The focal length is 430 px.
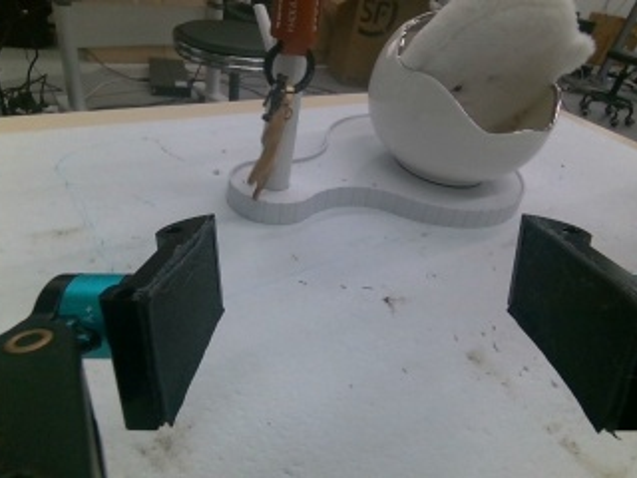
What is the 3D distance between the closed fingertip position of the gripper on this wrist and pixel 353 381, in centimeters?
9.3

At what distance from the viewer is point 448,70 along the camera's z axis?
0.274m

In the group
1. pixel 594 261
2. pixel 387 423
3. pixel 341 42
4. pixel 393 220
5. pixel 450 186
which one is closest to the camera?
pixel 594 261

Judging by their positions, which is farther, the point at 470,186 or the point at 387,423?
the point at 470,186

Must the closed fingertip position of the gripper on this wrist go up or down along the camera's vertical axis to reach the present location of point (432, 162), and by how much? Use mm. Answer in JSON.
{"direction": "up", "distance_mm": 60}

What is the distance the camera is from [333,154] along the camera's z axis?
0.336m

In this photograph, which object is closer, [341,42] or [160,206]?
[160,206]

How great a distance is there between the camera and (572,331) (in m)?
0.085

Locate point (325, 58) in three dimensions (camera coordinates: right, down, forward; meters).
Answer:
(0.048, -1.198, 2.867)

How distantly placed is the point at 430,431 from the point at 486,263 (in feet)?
0.442

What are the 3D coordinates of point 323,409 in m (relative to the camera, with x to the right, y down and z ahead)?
(0.002, 0.069, 0.175)

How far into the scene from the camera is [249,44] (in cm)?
104.2

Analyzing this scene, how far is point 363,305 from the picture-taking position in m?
0.228

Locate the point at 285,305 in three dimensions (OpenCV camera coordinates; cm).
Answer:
(-1.6, 3.4, 21.8)

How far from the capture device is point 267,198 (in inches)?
10.61

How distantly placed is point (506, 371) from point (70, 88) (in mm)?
1793

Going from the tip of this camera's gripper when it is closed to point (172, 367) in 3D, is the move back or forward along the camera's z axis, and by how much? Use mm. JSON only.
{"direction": "back", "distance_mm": 34}

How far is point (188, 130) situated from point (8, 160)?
12.6 cm

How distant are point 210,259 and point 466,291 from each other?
7.49 inches

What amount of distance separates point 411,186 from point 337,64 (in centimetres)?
267.2

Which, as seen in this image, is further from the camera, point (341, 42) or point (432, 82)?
point (341, 42)

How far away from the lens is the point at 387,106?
0.295m

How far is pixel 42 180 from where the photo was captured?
270 millimetres

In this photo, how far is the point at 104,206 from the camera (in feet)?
0.847

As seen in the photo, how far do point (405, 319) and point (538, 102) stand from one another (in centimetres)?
20.9

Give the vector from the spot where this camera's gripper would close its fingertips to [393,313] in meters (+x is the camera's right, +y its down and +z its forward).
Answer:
(0.027, 0.032, 0.113)

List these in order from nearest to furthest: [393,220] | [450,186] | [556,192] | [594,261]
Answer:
1. [594,261]
2. [393,220]
3. [450,186]
4. [556,192]
